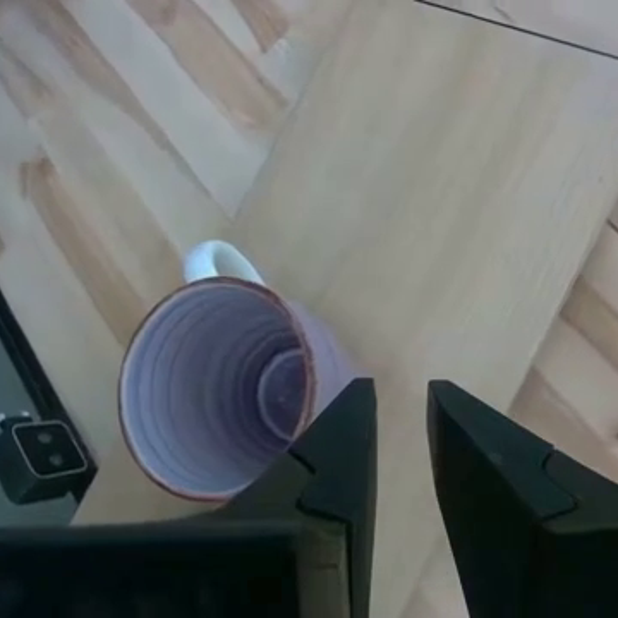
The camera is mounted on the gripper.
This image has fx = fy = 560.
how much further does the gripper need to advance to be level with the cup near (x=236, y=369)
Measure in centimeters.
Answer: About 16.4 centimeters along the axis.
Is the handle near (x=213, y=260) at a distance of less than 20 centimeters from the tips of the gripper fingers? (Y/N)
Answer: Y
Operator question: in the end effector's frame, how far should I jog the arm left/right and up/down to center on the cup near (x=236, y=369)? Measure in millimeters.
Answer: The in-plane displacement from the gripper axis to the cup near (x=236, y=369) amounts to 77 millimeters to the left and 76 millimeters down.
